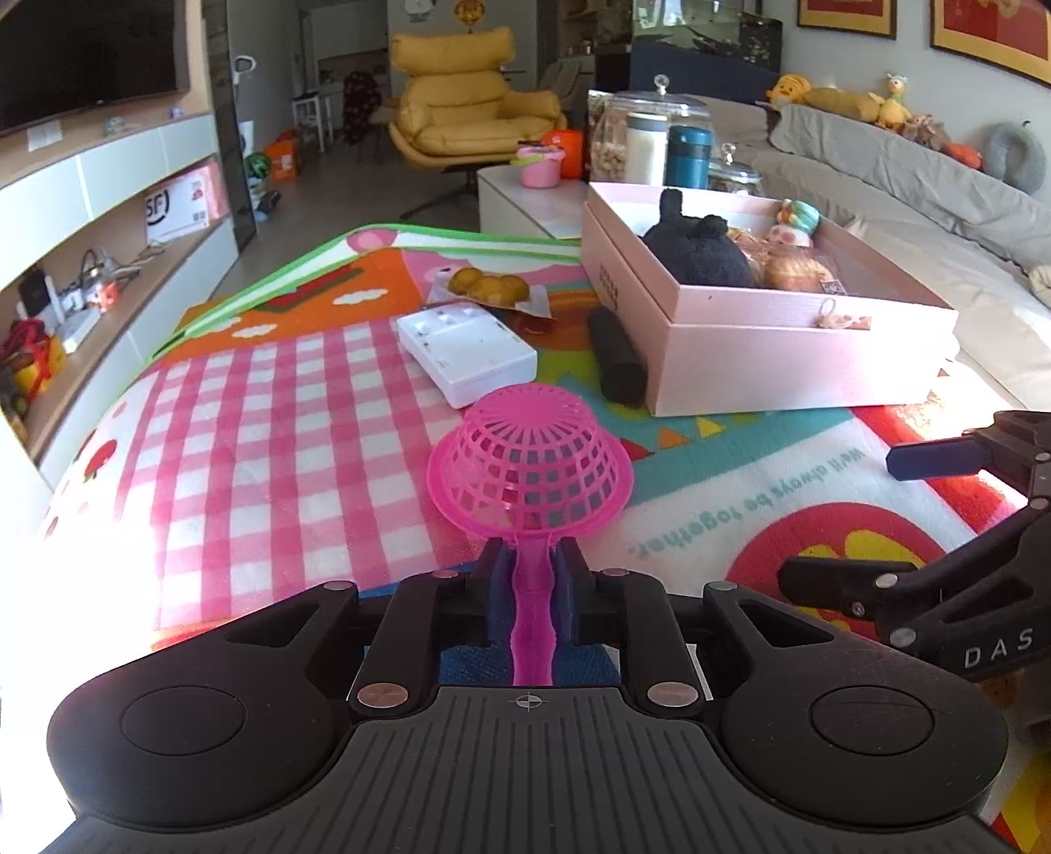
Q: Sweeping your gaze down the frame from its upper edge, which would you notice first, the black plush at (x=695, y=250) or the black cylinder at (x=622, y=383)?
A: the black plush
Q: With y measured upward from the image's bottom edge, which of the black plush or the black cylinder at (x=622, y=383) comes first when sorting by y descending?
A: the black plush
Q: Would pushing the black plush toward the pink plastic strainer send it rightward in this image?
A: no
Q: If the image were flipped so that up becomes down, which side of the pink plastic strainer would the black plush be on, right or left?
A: right
